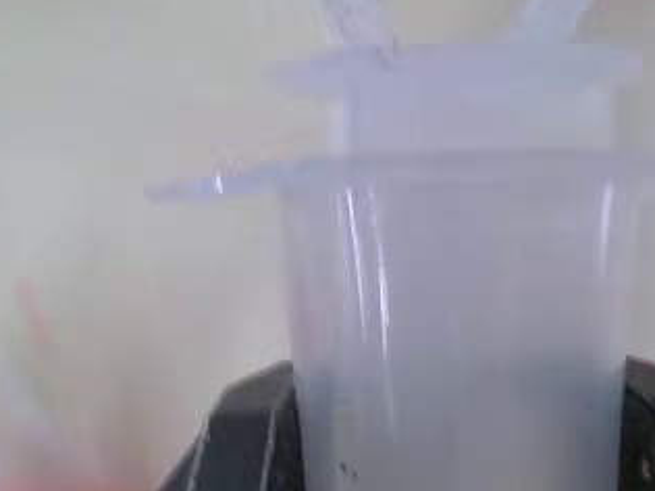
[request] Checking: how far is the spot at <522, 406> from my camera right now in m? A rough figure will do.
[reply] 0.07
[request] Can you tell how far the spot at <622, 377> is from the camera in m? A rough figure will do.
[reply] 0.08
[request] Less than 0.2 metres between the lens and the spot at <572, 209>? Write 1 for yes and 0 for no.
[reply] 1
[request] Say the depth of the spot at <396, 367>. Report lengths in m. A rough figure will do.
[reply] 0.08
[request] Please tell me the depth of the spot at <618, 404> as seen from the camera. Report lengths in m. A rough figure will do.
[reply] 0.08
